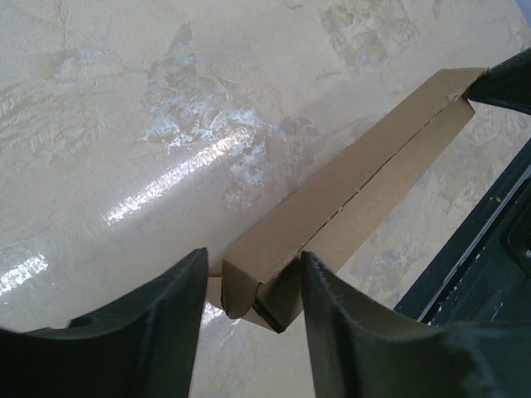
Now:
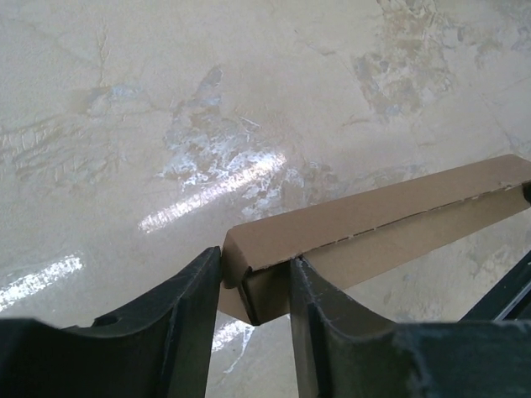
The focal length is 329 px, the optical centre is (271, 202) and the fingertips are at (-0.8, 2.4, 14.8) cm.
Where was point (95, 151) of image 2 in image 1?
[71, 118]
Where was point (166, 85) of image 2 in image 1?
[136, 45]
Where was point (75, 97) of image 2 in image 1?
[39, 62]
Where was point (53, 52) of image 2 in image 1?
[5, 12]
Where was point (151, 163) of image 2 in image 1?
[132, 127]
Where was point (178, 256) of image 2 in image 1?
[173, 219]
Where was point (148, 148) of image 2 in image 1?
[127, 112]
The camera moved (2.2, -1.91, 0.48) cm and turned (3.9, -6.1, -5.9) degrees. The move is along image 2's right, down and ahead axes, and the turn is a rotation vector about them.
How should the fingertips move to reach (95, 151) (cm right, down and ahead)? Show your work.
In image 1: (71, 118)
Lens distortion: small
With the camera's turn undone = (71, 118) rotated by (-3.9, 6.1, 5.9) degrees = (127, 128)
Disparity in x = 127 - 95 = 32 px
Pixels from centre = 127 - 271 = -144 px
Depth = (focal length * move right - pixels from centre * move ahead) / disparity = (329 * 2.2 - (-144) * 0.48) / 32 = (723.8 - (-69.12)) / 32 = 792.92 / 32 = 24.8 cm
Right of the camera: about -13.5 cm
Down from the camera: about -3.9 cm
Offset = (right, down, depth) - fingertips = (-13.5, -3.9, 24.8) - (-0.8, 2.4, 14.8) = (-12.7, -6.3, 10.0) cm
Would the fingertips close on that exact spot? no
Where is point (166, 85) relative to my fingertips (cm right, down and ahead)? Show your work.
In image 1: (136, 45)
Lens distortion: small
With the camera's turn undone = (136, 45) rotated by (-3.9, 6.1, 5.9) degrees = (193, 66)
Disparity in x = 193 - 166 = 27 px
Pixels from centre = 193 - 271 = -78 px
Depth = (focal length * move right - pixels from centre * move ahead) / disparity = (329 * 2.2 - (-78) * 0.48) / 27 = (723.8 - (-37.44)) / 27 = 761.24 / 27 = 28.2 cm
Right of the camera: about -9.1 cm
Down from the camera: about -10.2 cm
Offset = (right, down, depth) - fingertips = (-9.1, -10.2, 28.2) - (-0.8, 2.4, 14.8) = (-8.3, -12.6, 13.4) cm
Would the fingertips close on that exact spot? no
